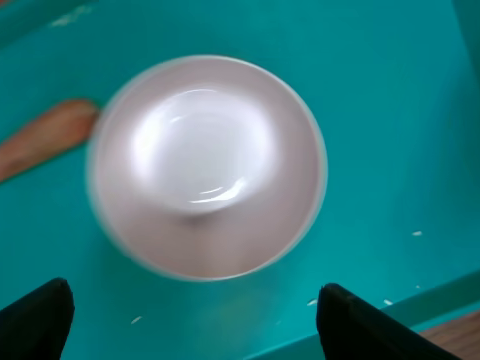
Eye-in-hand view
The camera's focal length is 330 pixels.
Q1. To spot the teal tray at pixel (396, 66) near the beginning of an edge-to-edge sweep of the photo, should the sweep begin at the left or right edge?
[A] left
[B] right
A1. [B]

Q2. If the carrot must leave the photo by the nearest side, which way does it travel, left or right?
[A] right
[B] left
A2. [B]

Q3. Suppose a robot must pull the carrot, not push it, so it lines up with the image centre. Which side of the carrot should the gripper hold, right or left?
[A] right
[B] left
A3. [A]

